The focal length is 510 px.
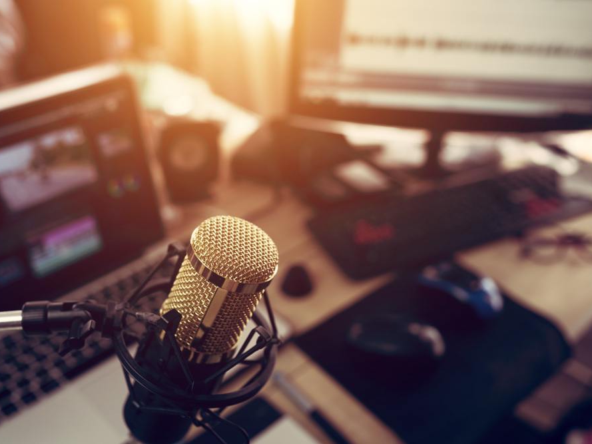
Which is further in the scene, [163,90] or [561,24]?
[163,90]

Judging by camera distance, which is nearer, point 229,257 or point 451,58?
point 229,257

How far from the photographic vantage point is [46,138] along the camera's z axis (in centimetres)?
67

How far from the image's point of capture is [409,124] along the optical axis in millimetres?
969

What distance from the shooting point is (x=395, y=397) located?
641mm

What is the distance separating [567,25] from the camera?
0.90m

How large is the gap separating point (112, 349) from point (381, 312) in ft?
1.24

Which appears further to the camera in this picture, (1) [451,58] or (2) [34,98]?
(1) [451,58]

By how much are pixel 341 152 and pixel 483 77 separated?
0.30 metres

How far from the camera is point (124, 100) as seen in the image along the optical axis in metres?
0.73

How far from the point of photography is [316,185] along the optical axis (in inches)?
38.9

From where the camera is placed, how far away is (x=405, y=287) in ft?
2.65

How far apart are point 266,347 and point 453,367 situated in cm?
43

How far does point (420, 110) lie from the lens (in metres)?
0.96

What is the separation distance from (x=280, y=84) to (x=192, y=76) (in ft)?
1.00

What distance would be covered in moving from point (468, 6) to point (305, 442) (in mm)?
749

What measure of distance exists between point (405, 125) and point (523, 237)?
29cm

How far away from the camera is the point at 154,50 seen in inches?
60.0

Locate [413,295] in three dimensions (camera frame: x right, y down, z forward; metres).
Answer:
(0.18, 0.11, 0.79)

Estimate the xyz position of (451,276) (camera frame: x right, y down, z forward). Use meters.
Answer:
(0.23, 0.08, 0.76)

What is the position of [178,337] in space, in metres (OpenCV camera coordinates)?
(-0.08, 0.08, 0.35)

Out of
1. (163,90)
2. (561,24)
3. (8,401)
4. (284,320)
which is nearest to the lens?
(8,401)

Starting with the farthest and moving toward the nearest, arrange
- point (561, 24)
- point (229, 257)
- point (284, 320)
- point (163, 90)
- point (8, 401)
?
1. point (163, 90)
2. point (561, 24)
3. point (284, 320)
4. point (8, 401)
5. point (229, 257)
